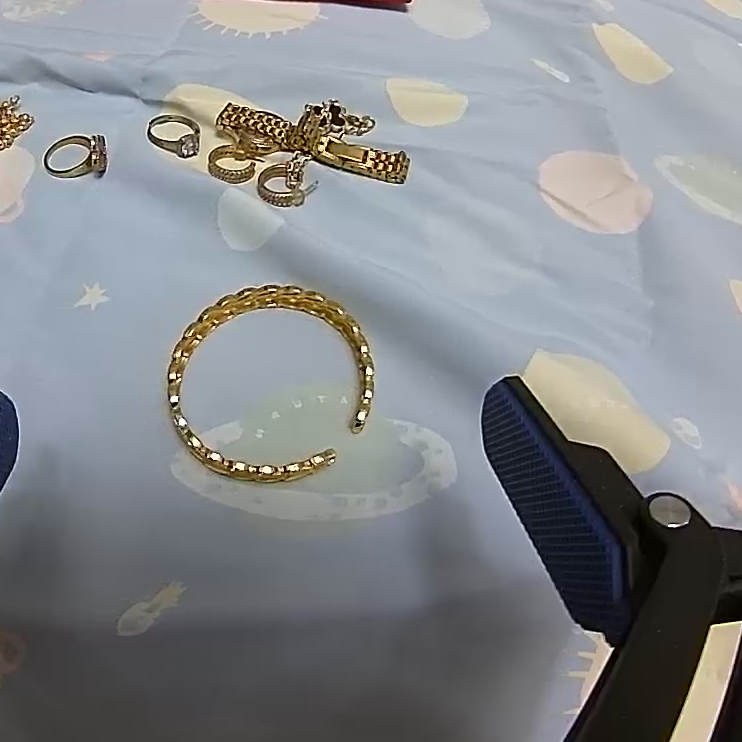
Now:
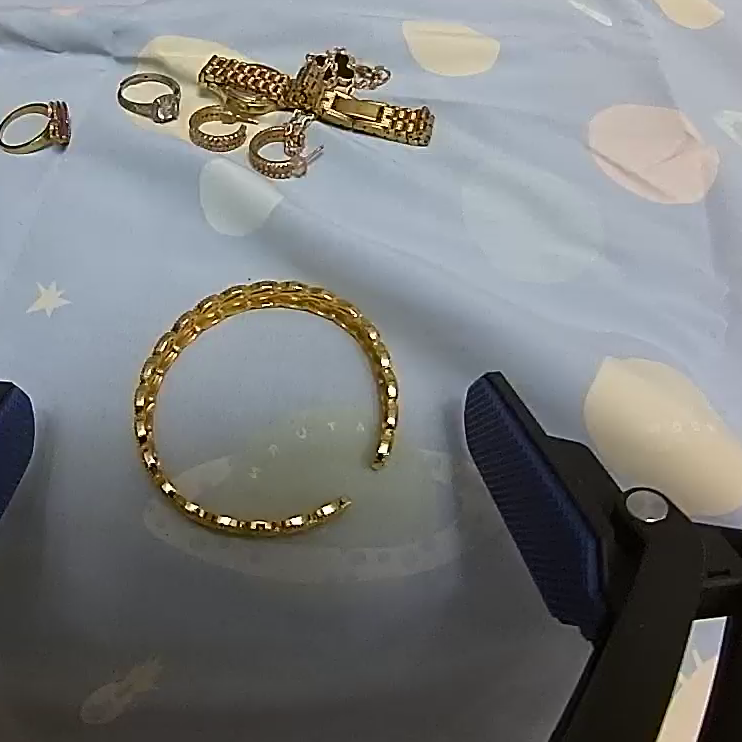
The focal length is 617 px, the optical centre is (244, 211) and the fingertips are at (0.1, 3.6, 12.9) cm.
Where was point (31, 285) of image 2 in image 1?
[77, 285]
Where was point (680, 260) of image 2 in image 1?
[611, 279]
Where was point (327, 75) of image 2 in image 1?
[322, 123]
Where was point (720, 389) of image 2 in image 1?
[641, 383]
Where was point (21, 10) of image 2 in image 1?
[56, 52]
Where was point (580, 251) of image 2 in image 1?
[524, 270]
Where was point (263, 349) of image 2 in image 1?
[267, 338]
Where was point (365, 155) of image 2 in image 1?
[351, 189]
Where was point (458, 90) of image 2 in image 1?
[430, 138]
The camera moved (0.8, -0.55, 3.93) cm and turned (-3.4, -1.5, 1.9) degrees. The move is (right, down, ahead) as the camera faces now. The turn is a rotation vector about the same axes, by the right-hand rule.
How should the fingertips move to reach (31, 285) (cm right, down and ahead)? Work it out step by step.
Same point in image 1: (77, 285)
Lens distortion: too large to triangulate
Depth ≈ 15.3 cm
Right of the camera ≈ -5.5 cm
Down from the camera ≈ 1.9 cm
Offset = (right, down, depth) − fingertips = (-5.5, 1.9, 15.3) − (0.1, 3.6, 12.9) = (-5.6, -1.7, 2.4) cm
Between the fingers? no
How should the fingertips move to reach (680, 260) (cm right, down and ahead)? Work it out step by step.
Same point in image 1: (611, 279)
Lens distortion: too large to triangulate
Depth ≈ 14.3 cm
Right of the camera ≈ 12.4 cm
Down from the camera ≈ 1.4 cm
Offset = (right, down, depth) − fingertips = (12.4, 1.4, 14.3) − (0.1, 3.6, 12.9) = (12.3, -2.2, 1.4) cm
Between the fingers? no
